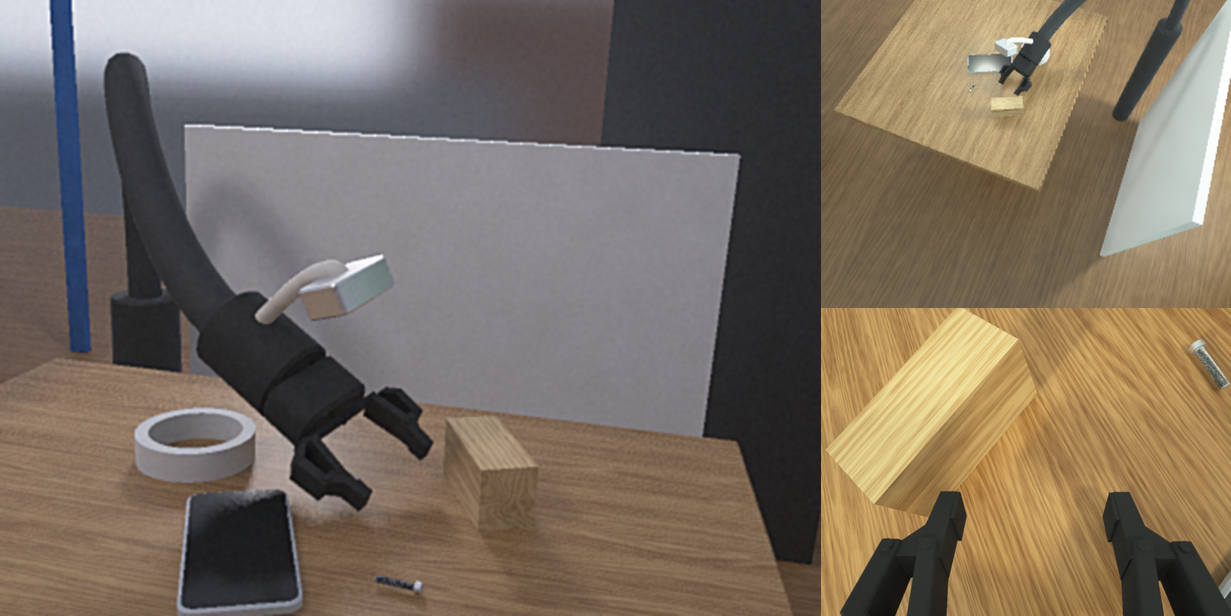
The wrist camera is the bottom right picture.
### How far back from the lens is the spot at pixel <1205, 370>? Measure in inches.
6.2 in

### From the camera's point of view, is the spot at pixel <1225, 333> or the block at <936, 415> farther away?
the spot at pixel <1225, 333>

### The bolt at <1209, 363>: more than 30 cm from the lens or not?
no

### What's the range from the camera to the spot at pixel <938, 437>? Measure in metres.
0.129 m

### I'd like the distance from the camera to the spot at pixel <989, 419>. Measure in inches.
6.0 in

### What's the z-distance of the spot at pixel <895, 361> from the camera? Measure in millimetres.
212 mm

